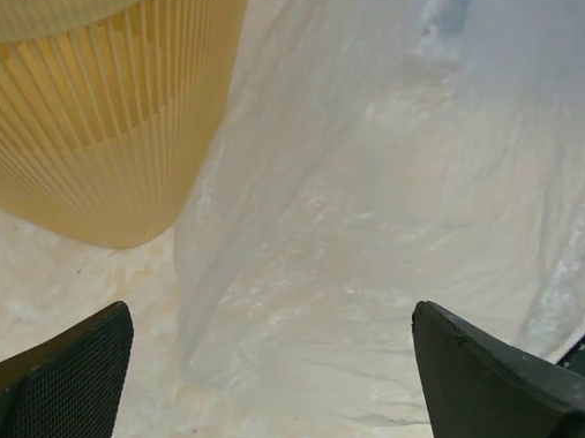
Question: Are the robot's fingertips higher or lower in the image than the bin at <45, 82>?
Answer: In the image, the robot's fingertips appear lower than the bin at <45, 82>.

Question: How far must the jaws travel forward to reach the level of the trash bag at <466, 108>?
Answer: Estimated 34.6 centimeters.

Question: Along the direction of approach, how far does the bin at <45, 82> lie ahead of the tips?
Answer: Roughly 7.5 centimeters.

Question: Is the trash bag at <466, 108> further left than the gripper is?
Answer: nope

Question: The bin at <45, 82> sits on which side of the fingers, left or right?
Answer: Going by the photo, left.

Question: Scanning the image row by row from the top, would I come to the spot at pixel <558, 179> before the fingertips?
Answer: Yep.

